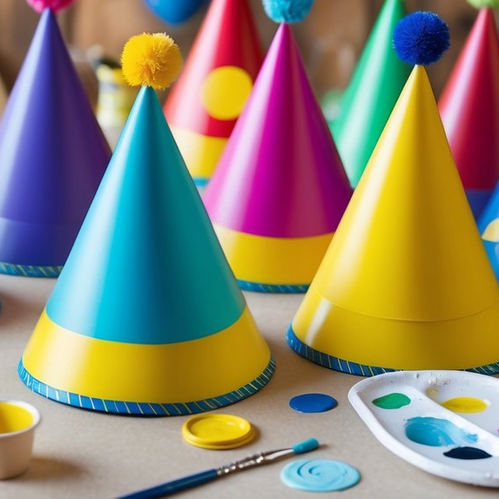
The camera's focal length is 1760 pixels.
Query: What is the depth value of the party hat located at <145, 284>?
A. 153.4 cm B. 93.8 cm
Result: B. 93.8 cm
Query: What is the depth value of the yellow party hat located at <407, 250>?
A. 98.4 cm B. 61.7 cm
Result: A. 98.4 cm
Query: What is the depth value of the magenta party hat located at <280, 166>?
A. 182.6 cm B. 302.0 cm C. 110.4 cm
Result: C. 110.4 cm
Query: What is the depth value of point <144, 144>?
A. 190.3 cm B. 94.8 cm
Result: B. 94.8 cm
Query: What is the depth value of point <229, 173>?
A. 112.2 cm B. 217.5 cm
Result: A. 112.2 cm
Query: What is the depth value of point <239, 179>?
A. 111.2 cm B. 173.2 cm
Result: A. 111.2 cm
